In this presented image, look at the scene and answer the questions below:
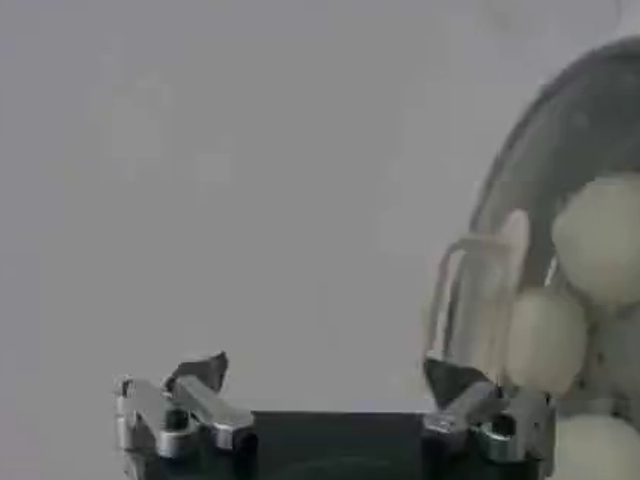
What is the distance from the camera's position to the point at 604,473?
0.842 ft

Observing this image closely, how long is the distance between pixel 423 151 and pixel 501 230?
258 millimetres

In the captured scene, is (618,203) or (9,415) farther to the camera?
(9,415)

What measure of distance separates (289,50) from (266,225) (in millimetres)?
213

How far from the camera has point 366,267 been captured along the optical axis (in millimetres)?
591

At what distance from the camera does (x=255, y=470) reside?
0.112 m

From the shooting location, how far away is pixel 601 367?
0.316 m

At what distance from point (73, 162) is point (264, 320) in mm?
291

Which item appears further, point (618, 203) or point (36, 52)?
point (36, 52)

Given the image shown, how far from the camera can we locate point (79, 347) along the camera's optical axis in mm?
565

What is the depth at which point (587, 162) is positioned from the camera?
32.6cm

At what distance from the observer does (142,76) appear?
0.582 m

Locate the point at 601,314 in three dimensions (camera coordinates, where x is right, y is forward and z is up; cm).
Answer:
(18.2, 32.6, -4.8)

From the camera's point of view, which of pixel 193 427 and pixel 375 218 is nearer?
pixel 193 427

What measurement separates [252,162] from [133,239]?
6.54 inches

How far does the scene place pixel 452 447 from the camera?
125 mm

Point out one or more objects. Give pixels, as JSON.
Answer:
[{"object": "lid handle", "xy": [474, 290]}]

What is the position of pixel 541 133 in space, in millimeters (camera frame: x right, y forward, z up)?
(144, 329, 69)
